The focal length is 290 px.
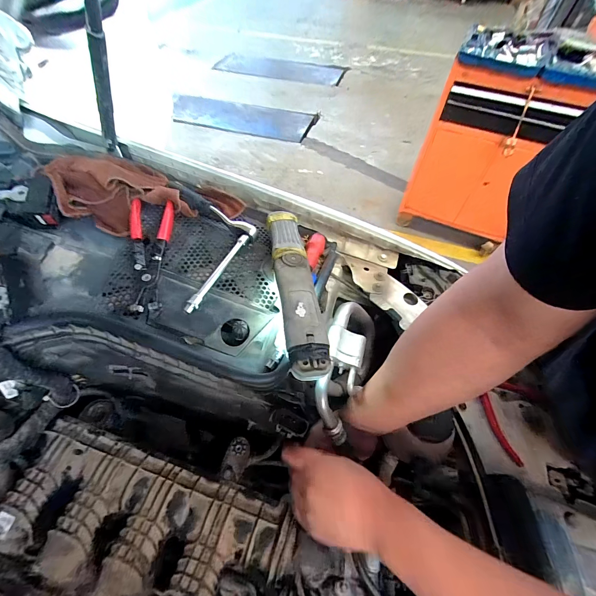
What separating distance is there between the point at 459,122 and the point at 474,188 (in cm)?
33.6

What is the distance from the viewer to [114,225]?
47.6 centimetres

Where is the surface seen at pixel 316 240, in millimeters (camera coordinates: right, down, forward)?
(32, -102, 521)

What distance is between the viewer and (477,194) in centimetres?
151.9

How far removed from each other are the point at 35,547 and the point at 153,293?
15.25 inches

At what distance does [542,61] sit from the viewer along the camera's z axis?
1.128 meters

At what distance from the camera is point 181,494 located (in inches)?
16.28

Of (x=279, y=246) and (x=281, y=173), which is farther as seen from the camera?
(x=281, y=173)

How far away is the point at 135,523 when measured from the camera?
39.3 cm

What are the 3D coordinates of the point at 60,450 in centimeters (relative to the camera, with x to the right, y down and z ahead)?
(-36.4, 23.4, 45.1)

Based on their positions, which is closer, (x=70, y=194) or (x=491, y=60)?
(x=70, y=194)

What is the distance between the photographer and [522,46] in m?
1.173

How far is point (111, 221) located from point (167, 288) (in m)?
0.161

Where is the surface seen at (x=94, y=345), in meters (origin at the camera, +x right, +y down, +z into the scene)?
(-0.281, 0.066, 0.408)

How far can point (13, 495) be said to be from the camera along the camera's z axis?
16.35 inches

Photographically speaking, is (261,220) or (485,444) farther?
(261,220)

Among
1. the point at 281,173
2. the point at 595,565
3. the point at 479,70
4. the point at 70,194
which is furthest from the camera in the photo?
the point at 281,173

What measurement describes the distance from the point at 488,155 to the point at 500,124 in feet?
0.402

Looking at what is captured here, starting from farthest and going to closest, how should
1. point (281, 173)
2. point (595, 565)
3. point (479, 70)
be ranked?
point (281, 173), point (479, 70), point (595, 565)

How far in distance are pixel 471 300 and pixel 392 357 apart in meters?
0.124

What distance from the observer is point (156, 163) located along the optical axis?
0.655 meters

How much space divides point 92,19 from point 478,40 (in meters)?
1.395

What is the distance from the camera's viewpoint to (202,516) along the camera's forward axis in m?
0.400
